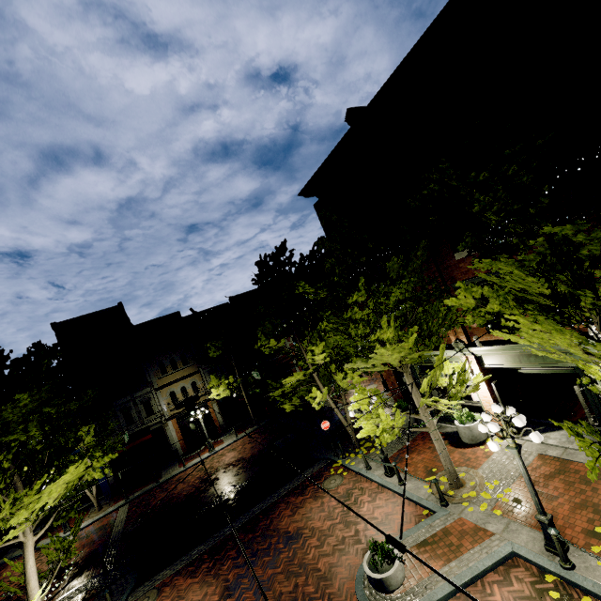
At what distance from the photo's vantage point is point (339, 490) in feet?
42.3

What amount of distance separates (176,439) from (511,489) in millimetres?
25390

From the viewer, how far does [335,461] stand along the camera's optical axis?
15.2 m

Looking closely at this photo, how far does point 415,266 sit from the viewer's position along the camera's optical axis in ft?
33.0

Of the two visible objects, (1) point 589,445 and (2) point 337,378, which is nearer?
(1) point 589,445

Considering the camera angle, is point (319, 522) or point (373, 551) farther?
point (319, 522)

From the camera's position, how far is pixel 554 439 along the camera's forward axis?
1056 centimetres

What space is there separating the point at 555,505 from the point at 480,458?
2.97 meters

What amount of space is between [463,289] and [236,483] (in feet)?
54.6

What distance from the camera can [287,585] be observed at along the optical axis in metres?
9.33

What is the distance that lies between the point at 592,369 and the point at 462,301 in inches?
137

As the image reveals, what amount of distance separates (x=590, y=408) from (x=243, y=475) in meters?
17.0

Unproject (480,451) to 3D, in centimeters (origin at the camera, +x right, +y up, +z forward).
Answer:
(697, -584, 1165)

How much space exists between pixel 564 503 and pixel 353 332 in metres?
7.33

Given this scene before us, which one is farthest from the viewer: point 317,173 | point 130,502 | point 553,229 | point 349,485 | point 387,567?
point 130,502

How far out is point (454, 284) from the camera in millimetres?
11359

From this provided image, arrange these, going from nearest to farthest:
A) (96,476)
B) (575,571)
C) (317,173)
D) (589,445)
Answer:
1. (589,445)
2. (575,571)
3. (96,476)
4. (317,173)

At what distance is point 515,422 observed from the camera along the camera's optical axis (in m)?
6.94

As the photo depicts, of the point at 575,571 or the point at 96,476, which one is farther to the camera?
the point at 96,476

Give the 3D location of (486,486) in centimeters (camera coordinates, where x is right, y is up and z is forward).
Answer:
(609, -609, 981)

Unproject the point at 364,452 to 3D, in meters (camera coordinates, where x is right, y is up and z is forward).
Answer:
(3.17, -7.48, 14.82)

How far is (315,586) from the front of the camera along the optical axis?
351 inches

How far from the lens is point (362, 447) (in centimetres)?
1533
